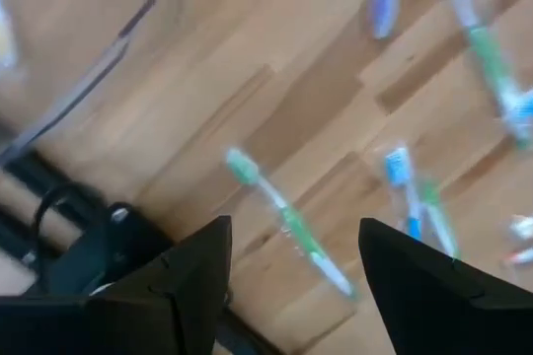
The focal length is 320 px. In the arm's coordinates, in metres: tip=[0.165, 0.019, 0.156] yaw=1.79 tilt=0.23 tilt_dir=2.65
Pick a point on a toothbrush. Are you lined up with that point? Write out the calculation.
Toothbrush: at (245, 168)
Spot straight below the gripper: (250, 170)
Error right in the picture ~ -0.004 m
Error up in the picture ~ 0.002 m
Picture right, in the arm's axes = (cos(yaw), sin(yaw)) = (cos(1.79), sin(1.79)) = (-0.217, 0.976)
Picture up, in the arm's axes = (-sin(yaw), cos(yaw)) = (-0.976, -0.217)
Move = error right * picture right + error up * picture up = -0.004 * (-0.217, 0.976) + 0.002 * (-0.976, -0.217) = (-0.001, -0.004) m
Target = tip + move = (0.165, 0.019) + (-0.001, -0.004) = (0.164, 0.015) m
Length of the move = sqrt((-0.001)**2 + (-0.004)**2) = 0.004 m
Lined up (within 0.02 m)? 0.004 < 0.02, so yes
